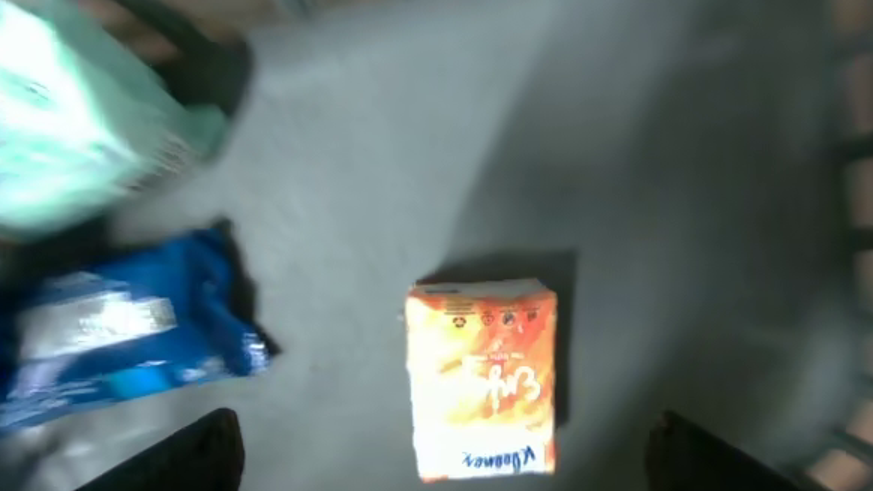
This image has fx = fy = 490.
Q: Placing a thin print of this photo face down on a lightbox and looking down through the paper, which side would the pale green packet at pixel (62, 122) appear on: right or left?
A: Right
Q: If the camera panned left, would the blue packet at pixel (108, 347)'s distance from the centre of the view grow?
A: No
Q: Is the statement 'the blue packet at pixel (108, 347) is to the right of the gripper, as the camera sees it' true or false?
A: False
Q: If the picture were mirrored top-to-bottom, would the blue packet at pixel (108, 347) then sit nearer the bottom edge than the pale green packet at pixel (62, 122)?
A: No
